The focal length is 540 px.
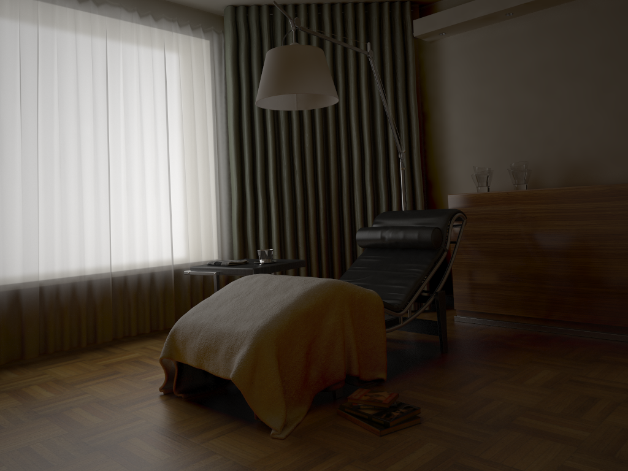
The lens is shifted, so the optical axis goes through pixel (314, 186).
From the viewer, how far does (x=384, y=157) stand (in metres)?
4.28

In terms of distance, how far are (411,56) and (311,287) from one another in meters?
2.58

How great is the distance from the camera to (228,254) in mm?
4285

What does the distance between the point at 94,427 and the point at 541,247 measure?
268 centimetres

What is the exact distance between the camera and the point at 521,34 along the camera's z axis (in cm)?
393

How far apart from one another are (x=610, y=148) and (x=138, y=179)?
3.17 m

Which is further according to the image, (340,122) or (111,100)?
(340,122)

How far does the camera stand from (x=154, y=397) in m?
2.51

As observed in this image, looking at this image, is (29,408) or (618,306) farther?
(618,306)

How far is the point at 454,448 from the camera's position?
184cm

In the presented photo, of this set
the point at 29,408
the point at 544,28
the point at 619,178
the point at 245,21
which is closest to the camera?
the point at 29,408

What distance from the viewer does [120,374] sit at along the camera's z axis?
2.90 metres

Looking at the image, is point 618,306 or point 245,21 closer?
point 618,306

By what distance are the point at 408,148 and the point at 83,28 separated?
98.3 inches

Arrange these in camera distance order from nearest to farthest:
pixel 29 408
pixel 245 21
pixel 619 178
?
pixel 29 408 < pixel 619 178 < pixel 245 21

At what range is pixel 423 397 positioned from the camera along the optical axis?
234 cm

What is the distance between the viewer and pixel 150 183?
3.85m

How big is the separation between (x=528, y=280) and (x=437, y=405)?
4.97 ft

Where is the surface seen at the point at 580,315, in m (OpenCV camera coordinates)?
(1.59, 0.77, 3.24)

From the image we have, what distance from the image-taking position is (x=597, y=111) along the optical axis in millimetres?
3575

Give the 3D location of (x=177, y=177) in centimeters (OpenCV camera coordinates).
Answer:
(-101, -7, 401)

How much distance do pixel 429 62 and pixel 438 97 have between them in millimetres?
304

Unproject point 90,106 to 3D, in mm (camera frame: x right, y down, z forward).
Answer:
(-1472, -529, 3567)
